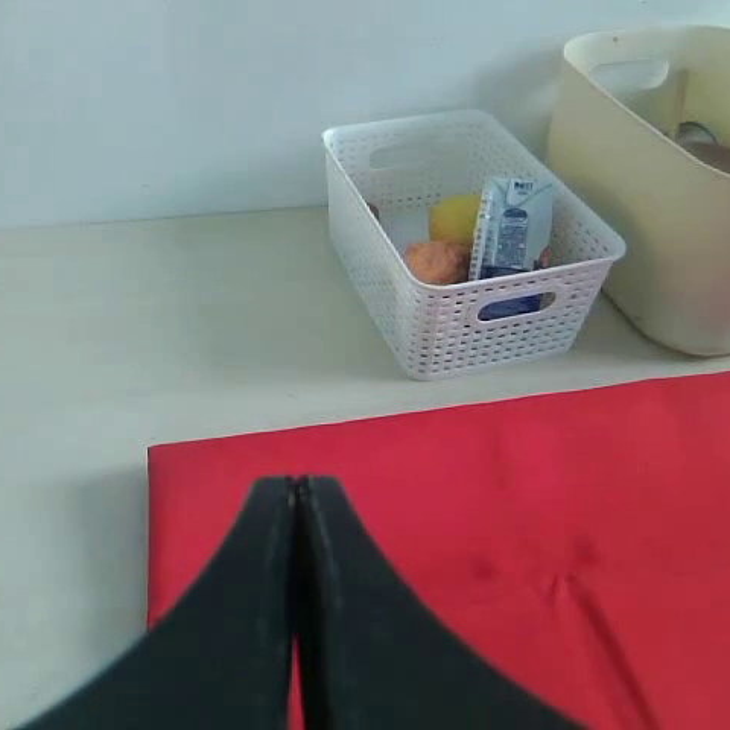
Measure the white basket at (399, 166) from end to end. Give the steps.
Physical span ≈ 18.1 cm
Edge pixels: (344, 262), (591, 210)
Span in pixels = √((591 - 344)² + (262 - 210)²) = 252 px
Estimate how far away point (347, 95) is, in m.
0.61
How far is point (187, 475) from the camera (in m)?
0.42
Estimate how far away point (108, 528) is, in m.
0.42
